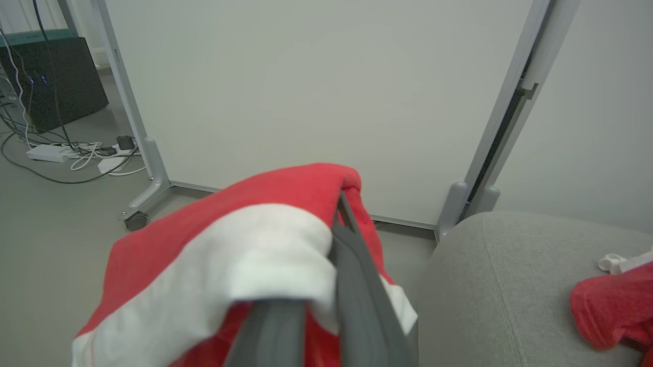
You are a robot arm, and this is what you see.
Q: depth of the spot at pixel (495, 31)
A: 45.8 cm
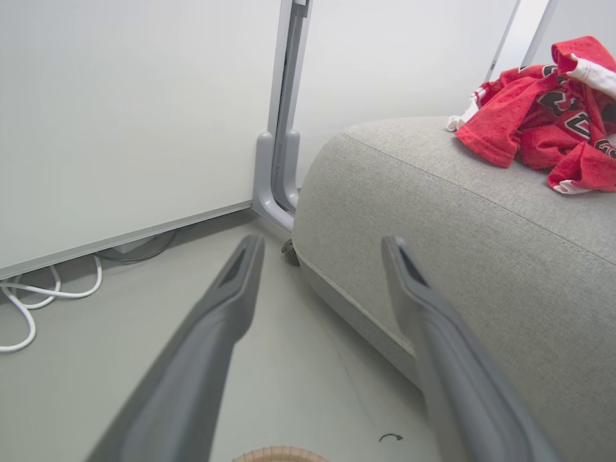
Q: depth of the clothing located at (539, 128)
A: 32.2 cm
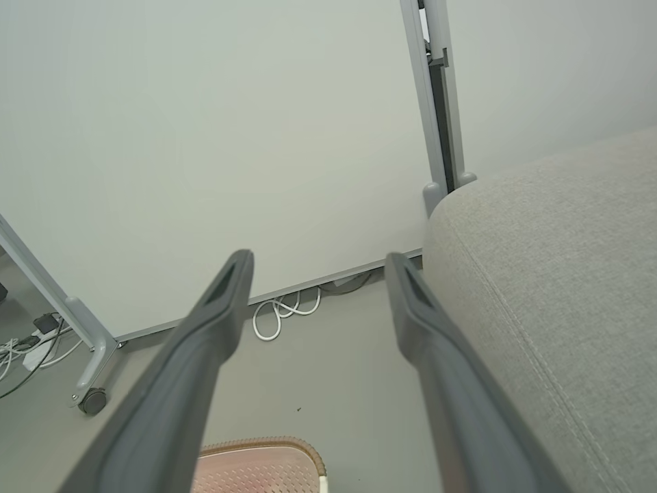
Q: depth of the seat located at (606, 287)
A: 24.4 cm
